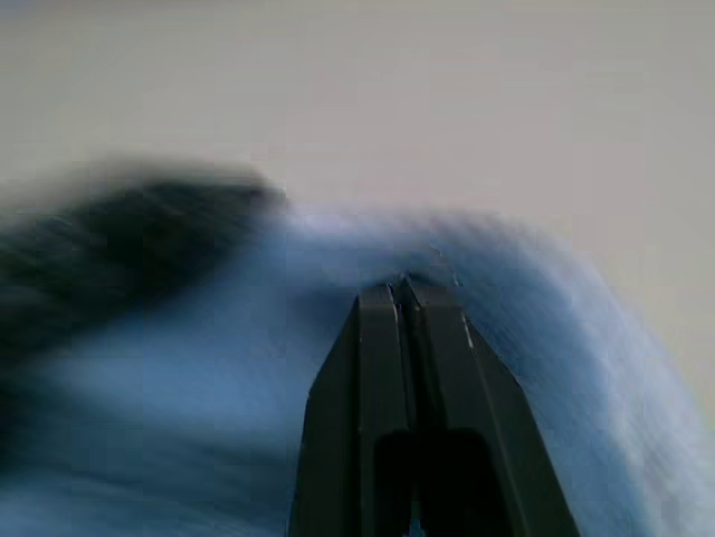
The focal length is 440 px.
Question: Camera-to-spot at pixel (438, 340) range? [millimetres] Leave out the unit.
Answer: 68

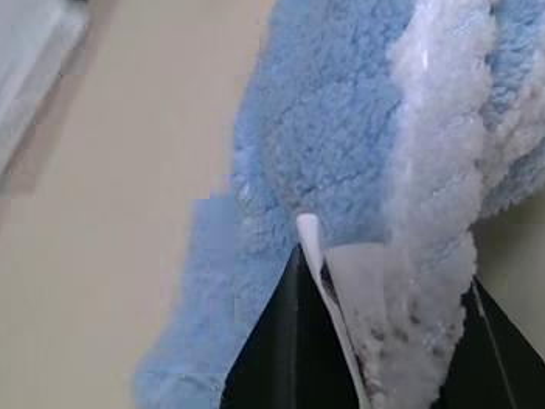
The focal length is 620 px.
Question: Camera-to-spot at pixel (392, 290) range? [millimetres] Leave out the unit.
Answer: 63

